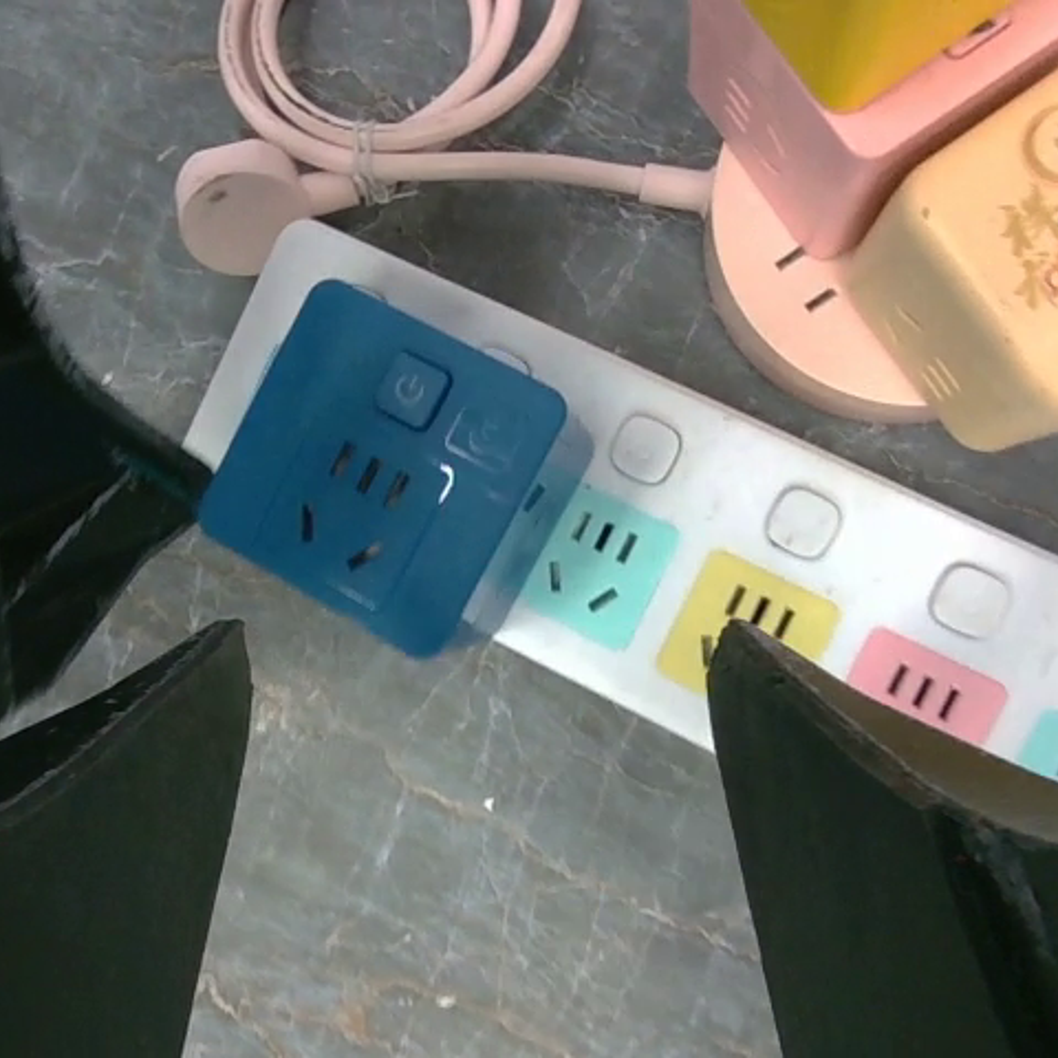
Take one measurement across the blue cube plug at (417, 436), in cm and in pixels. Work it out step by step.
Real size ≈ 5.8 cm
Opposite edges: (324, 605), (468, 344)
Size in the image = √((468 - 324)² + (605 - 344)²) = 298 px
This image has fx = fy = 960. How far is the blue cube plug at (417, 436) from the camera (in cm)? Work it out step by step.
Distance from the camera = focal length × real size / size in the image = 960 × 5.8 / 298 = 18.7 cm
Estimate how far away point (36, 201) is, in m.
0.302
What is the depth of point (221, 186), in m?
0.252
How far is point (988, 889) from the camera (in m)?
0.066
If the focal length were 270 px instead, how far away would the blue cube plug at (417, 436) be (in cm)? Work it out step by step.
Distance from the camera = focal length × real size / size in the image = 270 × 5.8 / 298 = 5.3 cm
